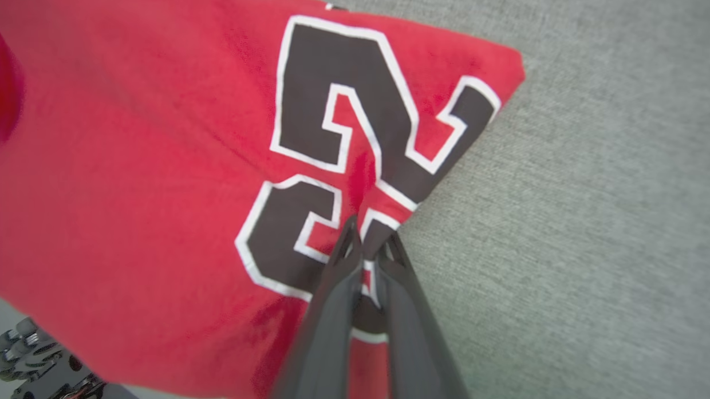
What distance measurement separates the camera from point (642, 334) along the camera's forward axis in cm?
8.6

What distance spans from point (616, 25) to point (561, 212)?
66 mm

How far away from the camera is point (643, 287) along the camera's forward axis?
0.085 metres

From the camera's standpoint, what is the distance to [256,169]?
0.110 m

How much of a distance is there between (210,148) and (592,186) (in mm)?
136

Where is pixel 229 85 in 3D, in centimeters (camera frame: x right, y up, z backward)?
(-4.8, 4.4, -10.8)

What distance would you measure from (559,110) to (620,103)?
19mm

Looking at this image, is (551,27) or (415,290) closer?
(415,290)

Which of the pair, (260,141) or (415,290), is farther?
(260,141)

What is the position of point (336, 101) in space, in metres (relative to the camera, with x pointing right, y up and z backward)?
(-0.006, 0.034, -0.097)

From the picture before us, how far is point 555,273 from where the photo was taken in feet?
0.295

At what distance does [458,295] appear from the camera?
97mm

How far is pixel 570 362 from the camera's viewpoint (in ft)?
0.298

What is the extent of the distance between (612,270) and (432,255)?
0.183 ft

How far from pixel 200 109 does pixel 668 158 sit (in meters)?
0.164

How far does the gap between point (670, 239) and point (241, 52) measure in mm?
158

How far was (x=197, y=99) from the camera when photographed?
110 millimetres

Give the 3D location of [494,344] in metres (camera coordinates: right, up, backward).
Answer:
(0.048, -0.050, -0.095)

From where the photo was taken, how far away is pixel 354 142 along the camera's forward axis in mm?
99

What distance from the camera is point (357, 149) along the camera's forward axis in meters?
0.099

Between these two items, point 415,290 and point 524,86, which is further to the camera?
point 524,86
